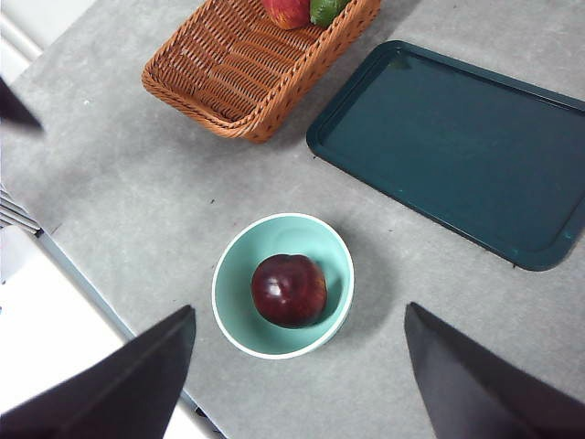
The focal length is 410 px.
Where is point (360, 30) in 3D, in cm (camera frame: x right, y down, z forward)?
(7.2, -22.1, 48.8)

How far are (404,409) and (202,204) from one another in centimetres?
28.6

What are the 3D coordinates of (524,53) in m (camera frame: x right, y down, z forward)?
(0.225, -0.165, 0.415)

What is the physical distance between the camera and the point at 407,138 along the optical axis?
16.20 inches

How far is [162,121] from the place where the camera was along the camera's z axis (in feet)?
1.76

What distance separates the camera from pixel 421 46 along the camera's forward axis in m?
0.46

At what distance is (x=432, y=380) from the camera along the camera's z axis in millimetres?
101

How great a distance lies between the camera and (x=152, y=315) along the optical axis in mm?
417

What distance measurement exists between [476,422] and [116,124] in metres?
0.58

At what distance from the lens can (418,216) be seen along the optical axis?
1.236 ft

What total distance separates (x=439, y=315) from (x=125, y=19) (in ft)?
2.15

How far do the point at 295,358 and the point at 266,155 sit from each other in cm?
22.1

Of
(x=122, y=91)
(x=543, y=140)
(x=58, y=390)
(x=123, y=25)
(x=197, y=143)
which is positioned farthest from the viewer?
(x=123, y=25)

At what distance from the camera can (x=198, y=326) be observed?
0.40m

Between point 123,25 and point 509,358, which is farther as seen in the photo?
point 123,25

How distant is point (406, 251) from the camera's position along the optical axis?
366 millimetres

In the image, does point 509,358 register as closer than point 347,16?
Yes

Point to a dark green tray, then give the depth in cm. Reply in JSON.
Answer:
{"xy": [458, 151], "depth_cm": 38.8}
